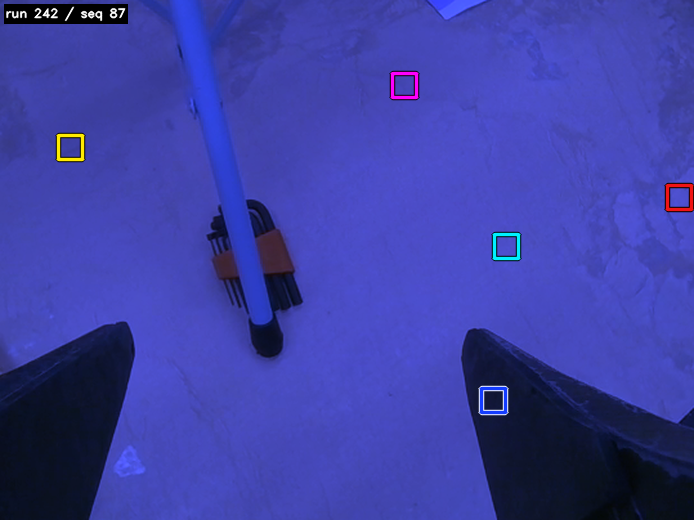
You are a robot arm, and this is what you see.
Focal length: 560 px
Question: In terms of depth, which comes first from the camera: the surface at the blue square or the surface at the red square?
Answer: surface at the blue square

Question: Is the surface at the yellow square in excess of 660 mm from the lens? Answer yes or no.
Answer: No

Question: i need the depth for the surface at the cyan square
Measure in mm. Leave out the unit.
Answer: 394

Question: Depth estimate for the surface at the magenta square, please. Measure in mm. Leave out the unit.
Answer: 437

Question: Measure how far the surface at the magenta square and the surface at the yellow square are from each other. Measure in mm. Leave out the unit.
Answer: 256

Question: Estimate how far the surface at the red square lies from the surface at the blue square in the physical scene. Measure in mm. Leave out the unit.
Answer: 376

